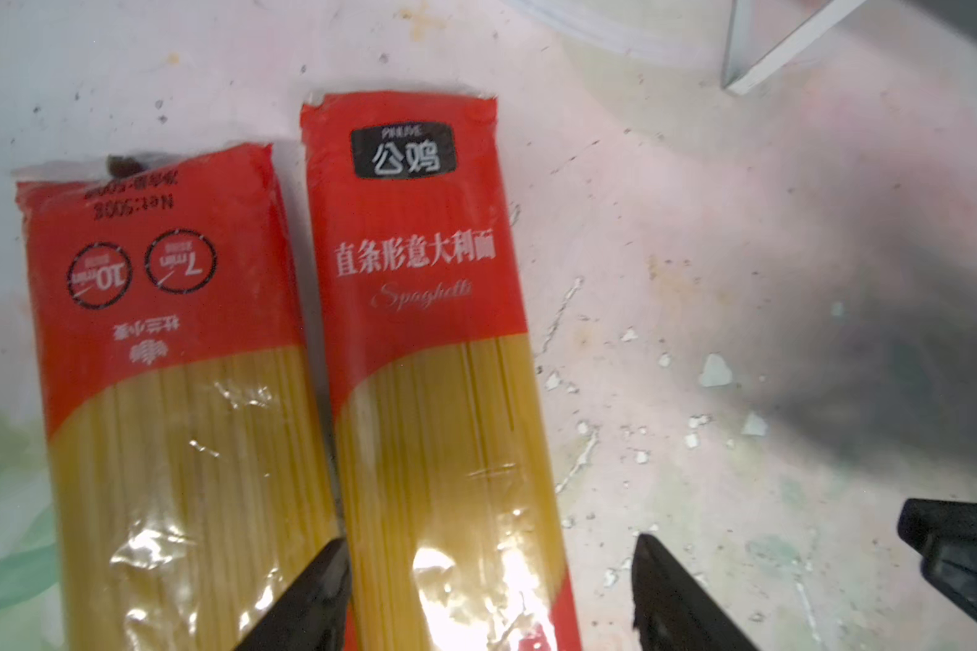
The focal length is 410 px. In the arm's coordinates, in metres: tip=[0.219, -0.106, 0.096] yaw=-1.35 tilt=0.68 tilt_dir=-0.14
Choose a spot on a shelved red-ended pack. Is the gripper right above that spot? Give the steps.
Shelved red-ended pack: at (461, 580)
Spot straight below the gripper: (439, 491)
Gap right in the image ≈ 0.008 m
Gap up in the image ≈ -0.028 m
Image right, in the arm's axes = (cos(yaw), sin(yaw)) = (cos(-1.35), sin(-1.35)) = (0.219, -0.976)
Image up, in the arm's axes = (-sin(yaw), cos(yaw)) = (0.976, 0.219)
Move = gap right * image right + gap up * image up = 0.008 * (0.219, -0.976) + (-0.028) * (0.976, 0.219) = (-0.026, -0.014) m
Goal = tip + move = (0.219, -0.106) + (-0.026, -0.014) = (0.193, -0.120) m
Length of the move = sqrt((-0.026)^2 + (-0.014)^2) = 0.030 m
Lined up (within 0.02 m)? 0.030 >= 0.02, so no
